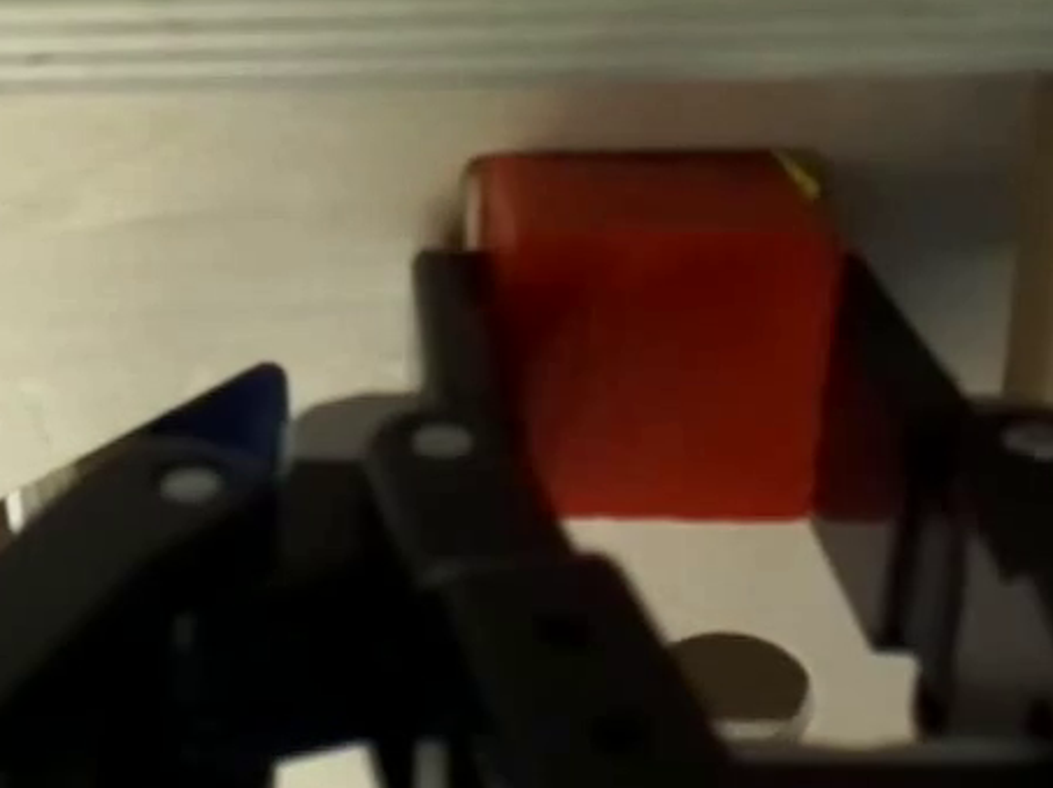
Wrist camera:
Would the orange block go between two walls 5 cm apart? Answer yes or no. yes
